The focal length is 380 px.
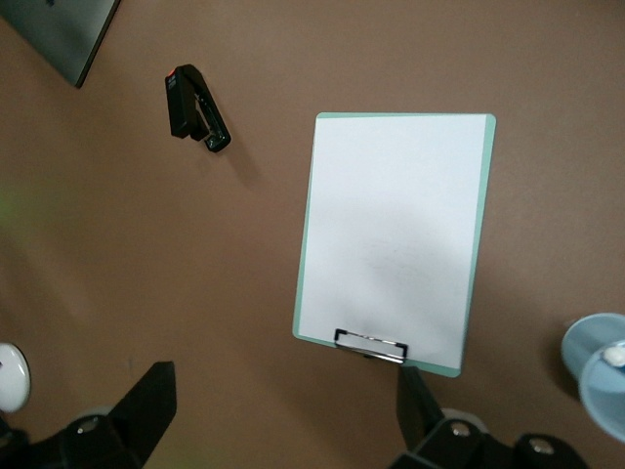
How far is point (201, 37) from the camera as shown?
58.4 cm

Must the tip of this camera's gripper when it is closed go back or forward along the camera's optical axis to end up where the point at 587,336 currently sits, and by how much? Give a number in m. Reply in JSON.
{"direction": "forward", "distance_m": 0.191}

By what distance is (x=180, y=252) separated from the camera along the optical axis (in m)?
0.607

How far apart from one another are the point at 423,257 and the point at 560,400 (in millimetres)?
209

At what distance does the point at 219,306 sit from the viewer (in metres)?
0.579

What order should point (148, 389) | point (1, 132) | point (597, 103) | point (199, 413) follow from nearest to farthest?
point (148, 389), point (597, 103), point (199, 413), point (1, 132)

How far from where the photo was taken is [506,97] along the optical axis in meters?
0.420

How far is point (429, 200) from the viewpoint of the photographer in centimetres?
45.4

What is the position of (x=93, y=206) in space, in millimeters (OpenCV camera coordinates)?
(-405, -54, 686)

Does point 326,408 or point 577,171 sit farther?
point 326,408

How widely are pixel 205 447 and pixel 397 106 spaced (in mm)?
581

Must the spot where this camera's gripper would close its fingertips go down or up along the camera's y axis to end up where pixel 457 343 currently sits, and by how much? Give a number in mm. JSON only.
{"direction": "down", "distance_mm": 66}

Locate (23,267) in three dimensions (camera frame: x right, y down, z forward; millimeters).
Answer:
(-600, 64, 771)

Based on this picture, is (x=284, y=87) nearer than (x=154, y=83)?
Yes

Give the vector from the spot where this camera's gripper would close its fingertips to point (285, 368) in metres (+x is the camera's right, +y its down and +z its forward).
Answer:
(-0.031, 0.129, 0.372)

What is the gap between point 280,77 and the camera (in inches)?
20.92

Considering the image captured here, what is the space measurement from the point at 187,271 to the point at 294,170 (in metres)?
0.240

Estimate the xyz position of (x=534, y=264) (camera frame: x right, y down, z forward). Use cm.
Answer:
(24.1, 3.1, 41.2)

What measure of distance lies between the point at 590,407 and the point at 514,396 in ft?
0.375

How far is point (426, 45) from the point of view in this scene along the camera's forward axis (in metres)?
0.454

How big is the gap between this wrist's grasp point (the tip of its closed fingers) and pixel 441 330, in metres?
0.332

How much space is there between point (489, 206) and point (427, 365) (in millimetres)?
204

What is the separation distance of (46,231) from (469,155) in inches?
30.62

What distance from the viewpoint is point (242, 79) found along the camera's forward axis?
55.6 cm

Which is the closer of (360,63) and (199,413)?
(360,63)

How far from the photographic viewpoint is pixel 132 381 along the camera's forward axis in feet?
2.150

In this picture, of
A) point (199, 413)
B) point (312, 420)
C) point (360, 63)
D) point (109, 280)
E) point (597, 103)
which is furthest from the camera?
point (109, 280)
